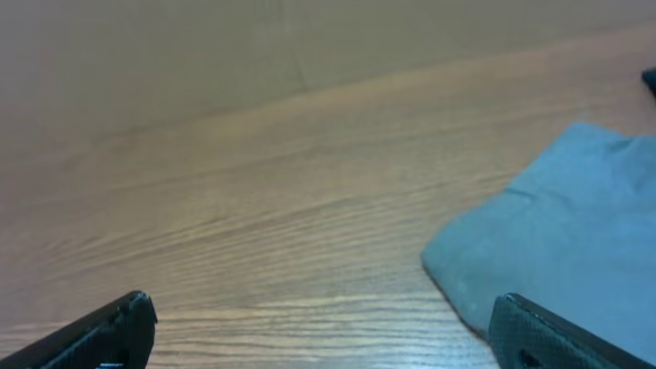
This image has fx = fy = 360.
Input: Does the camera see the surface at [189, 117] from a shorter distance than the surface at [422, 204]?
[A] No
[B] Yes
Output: A
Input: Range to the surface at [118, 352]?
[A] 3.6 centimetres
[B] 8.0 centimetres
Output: B
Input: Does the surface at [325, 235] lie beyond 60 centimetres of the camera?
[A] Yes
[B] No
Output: B
